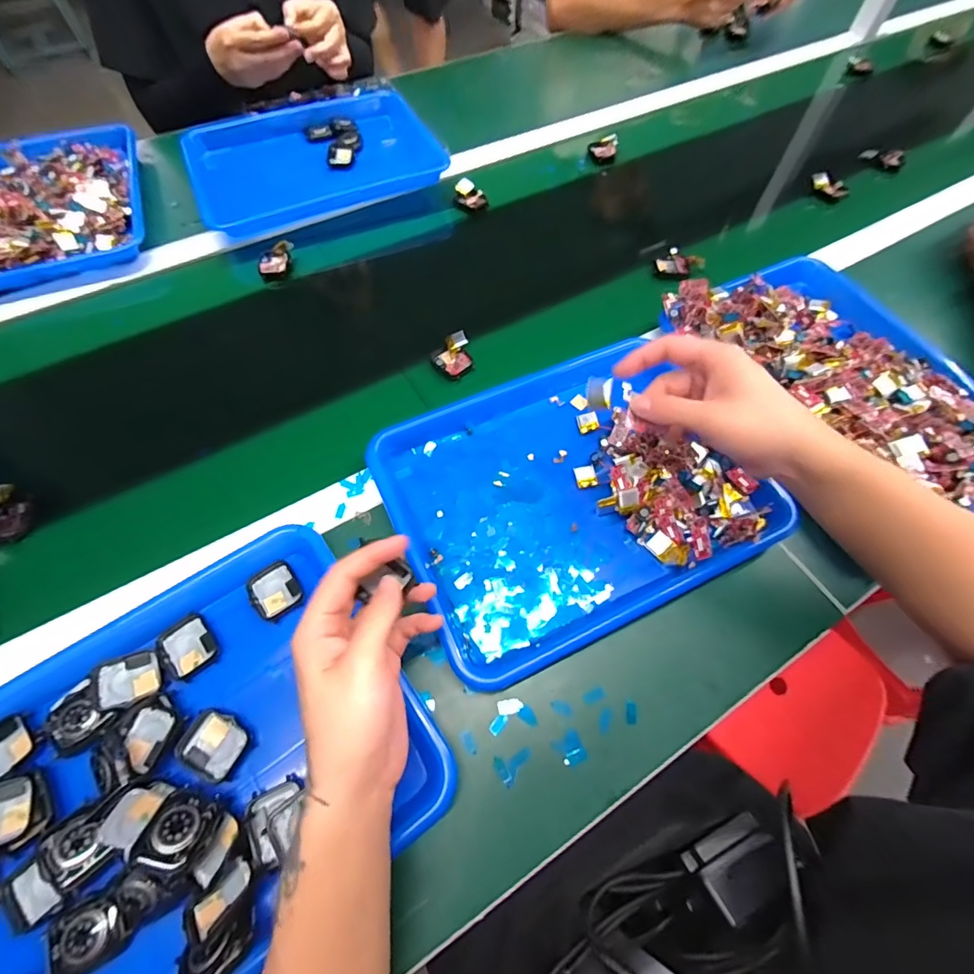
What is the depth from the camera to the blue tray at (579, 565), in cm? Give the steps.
Opposite edges: (449, 663), (787, 495)
Physical size across the view: about 35.9 cm
Size in the image = sqrt((787 - 449)^2 + (663 - 495)^2) = 377 px
Focal length: about 460 px
Distance from the camera = focal length * physical size / size in the image = 460 * 35.9 / 377 = 43.8 cm
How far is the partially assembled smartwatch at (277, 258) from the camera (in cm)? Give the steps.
Opposite edges: (279, 241), (279, 281)
Physical size across the view: about 5.1 cm
Size in the image = 281 - 241 = 40 px
Distance from the camera = focal length * physical size / size in the image = 460 * 5.1 / 40 = 58.6 cm
